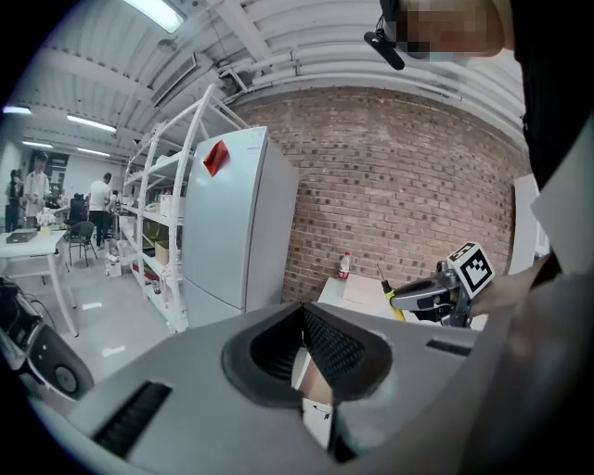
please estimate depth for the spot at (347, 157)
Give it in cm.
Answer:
98 centimetres.
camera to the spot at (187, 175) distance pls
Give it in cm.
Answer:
94 centimetres.
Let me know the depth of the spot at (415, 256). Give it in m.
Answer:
0.85 metres.
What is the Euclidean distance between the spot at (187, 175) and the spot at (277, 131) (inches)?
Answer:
36 inches.
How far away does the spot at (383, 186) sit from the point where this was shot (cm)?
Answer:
91 centimetres.
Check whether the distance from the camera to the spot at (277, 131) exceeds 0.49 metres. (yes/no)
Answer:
Yes.
